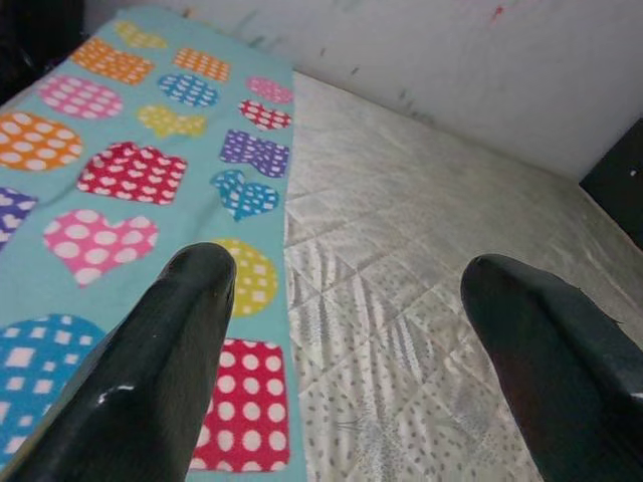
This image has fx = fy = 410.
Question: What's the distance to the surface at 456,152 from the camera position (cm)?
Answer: ~134.2 cm

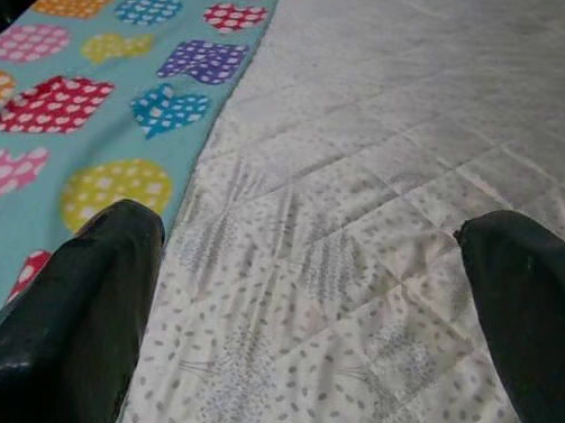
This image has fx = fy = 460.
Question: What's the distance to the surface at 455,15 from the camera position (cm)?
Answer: ~96.9 cm

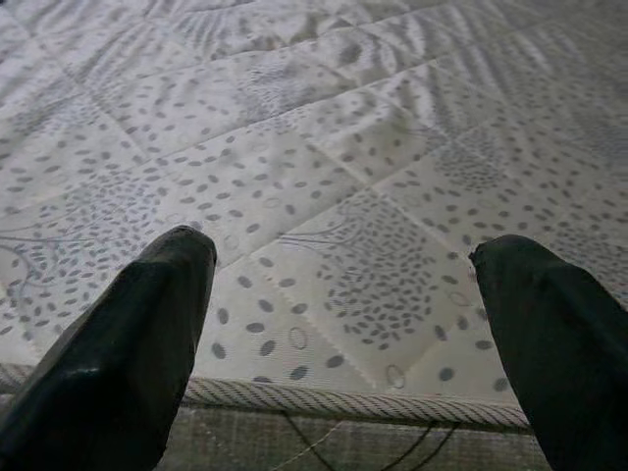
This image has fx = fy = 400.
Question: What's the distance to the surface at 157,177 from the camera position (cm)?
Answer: ~25.4 cm

